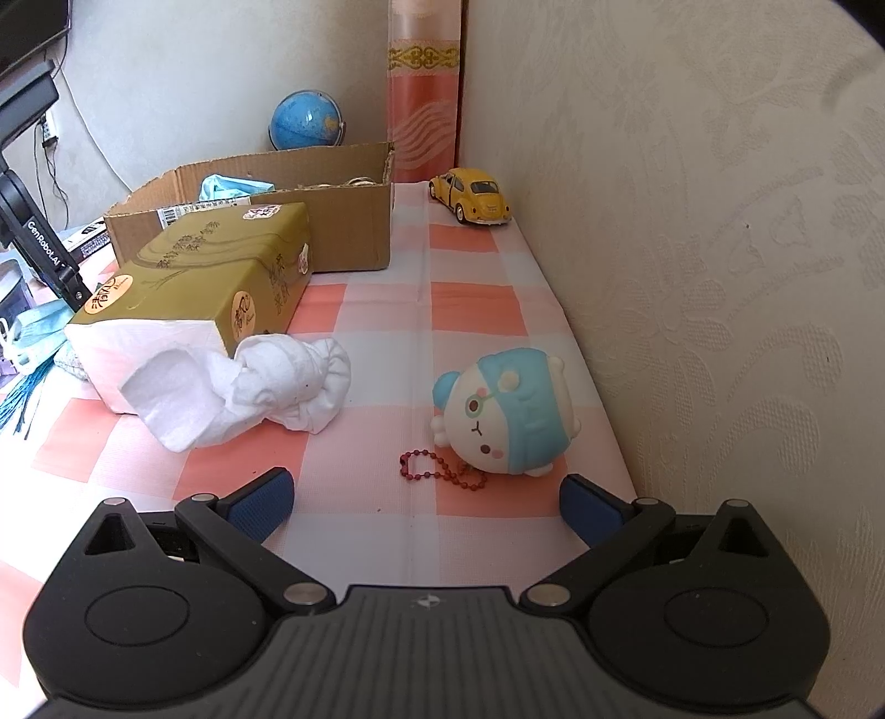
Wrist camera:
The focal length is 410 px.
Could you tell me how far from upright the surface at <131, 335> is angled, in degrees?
6
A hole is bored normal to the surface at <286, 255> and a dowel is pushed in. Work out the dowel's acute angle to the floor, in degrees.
1
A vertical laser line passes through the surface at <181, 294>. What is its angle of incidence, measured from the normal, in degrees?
4
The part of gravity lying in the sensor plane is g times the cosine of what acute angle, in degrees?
39
